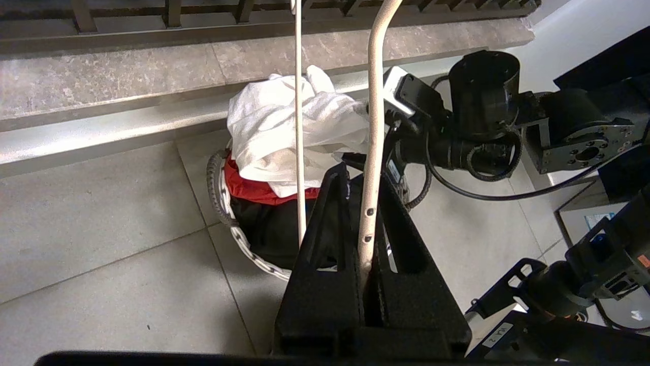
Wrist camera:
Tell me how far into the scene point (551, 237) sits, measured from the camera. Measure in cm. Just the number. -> 147.0
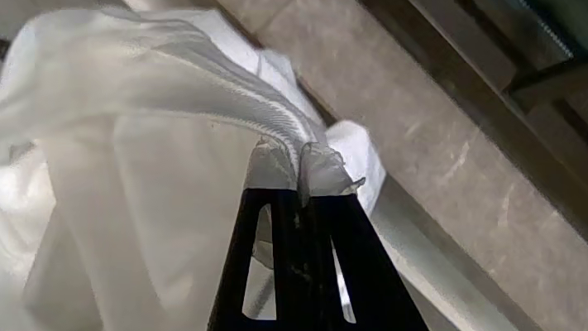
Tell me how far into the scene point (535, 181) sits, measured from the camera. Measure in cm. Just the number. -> 49.8
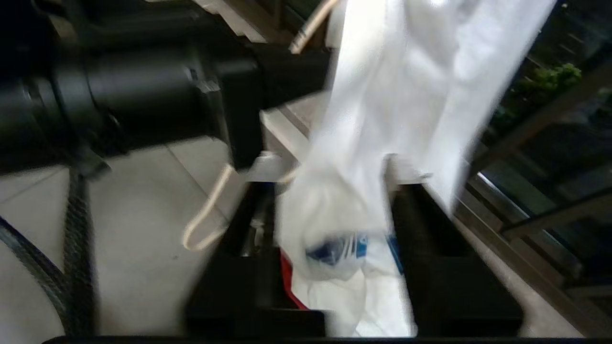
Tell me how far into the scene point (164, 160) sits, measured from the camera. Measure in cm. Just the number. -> 88.0
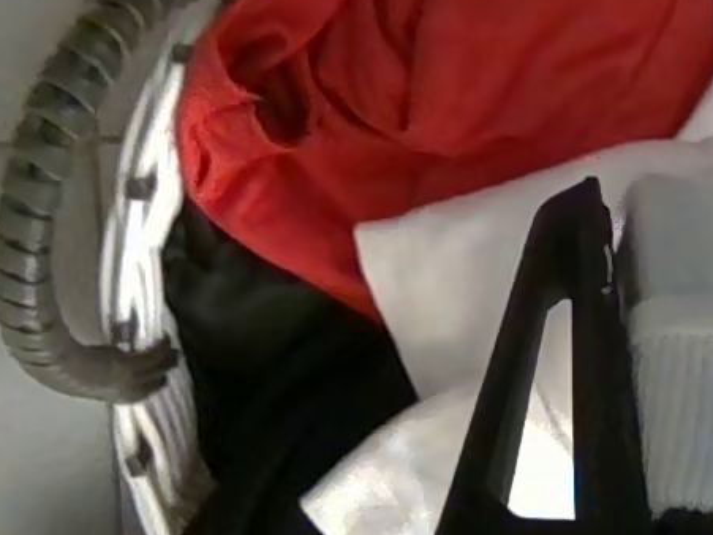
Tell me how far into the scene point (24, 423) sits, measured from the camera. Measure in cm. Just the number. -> 63.5
